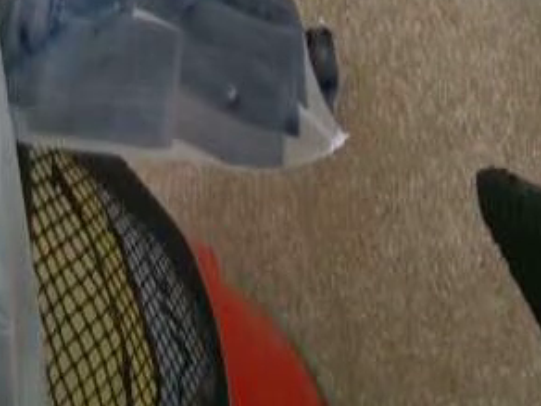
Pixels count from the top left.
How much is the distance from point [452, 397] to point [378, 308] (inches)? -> It comes to 2.0 inches.
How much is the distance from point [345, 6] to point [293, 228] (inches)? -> It comes to 4.6 inches.
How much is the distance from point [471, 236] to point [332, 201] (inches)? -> It comes to 3.0 inches.
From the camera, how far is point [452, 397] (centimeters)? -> I'd say 32.4 centimeters.
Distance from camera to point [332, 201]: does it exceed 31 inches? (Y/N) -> N
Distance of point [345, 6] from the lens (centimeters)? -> 40.6 centimeters from the camera.
